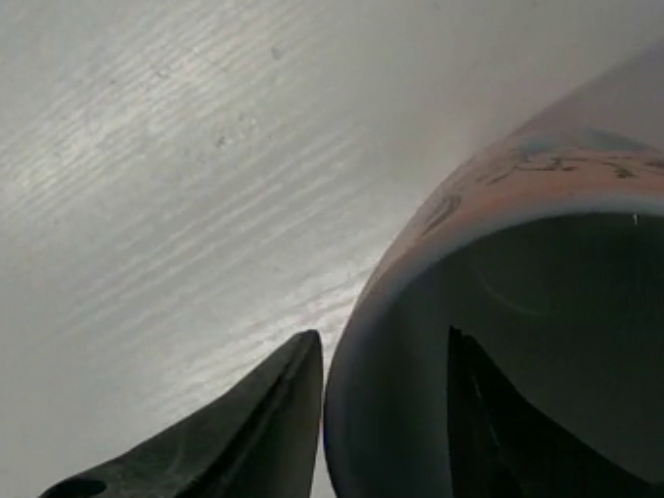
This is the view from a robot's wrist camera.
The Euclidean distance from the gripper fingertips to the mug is 0.080 metres.
